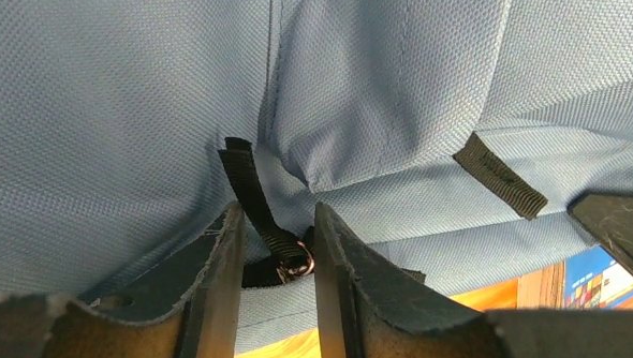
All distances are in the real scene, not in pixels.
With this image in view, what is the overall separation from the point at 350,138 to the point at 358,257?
54mm

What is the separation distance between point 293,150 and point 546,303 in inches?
8.87

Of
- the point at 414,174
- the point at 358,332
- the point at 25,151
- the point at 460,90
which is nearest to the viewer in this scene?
the point at 358,332

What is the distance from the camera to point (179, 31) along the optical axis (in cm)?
12.1

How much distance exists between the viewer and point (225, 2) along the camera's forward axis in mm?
127

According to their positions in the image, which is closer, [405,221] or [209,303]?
[209,303]

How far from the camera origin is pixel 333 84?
14.1 cm

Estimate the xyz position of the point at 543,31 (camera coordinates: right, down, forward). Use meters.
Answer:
(0.062, -0.041, 0.130)

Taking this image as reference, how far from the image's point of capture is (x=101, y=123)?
115 millimetres

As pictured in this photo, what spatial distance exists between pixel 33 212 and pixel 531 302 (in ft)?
0.952

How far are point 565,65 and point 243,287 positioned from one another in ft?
0.384

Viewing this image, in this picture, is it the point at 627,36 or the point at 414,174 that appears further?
the point at 414,174

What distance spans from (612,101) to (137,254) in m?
0.161

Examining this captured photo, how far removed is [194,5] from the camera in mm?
121

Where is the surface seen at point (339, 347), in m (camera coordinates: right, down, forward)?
(0.004, 0.030, 0.083)

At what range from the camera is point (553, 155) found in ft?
0.655

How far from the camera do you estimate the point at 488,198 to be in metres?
0.192

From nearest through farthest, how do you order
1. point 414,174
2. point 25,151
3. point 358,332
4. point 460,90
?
point 358,332 → point 25,151 → point 460,90 → point 414,174

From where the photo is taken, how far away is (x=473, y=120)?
132 mm

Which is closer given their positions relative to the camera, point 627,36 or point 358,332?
point 358,332

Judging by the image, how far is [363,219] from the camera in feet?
0.566

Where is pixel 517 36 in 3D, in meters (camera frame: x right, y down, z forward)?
(0.056, -0.040, 0.131)

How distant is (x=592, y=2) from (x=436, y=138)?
0.175 ft
